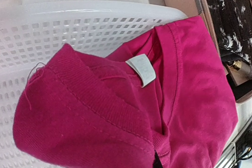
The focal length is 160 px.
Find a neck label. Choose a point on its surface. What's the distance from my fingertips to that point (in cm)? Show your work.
Where the fingertips would meet: pixel (142, 157), depth ≈ 9.3 cm
Neck label: pixel (141, 68), depth ≈ 14.4 cm
Ahead = object depth − fingertip depth = 14.4 − 9.3 = 5.1 cm
Right of the fingertips ≈ -0.1 cm
Down from the fingertips ≈ -5.8 cm
Straight-line distance = √(ahead² + right² + down²) = √(5.1² + (-0.1)² + (-5.8)²) = 7.7 cm
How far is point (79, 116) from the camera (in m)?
0.076
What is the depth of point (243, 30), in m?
0.370
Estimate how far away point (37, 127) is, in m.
0.068
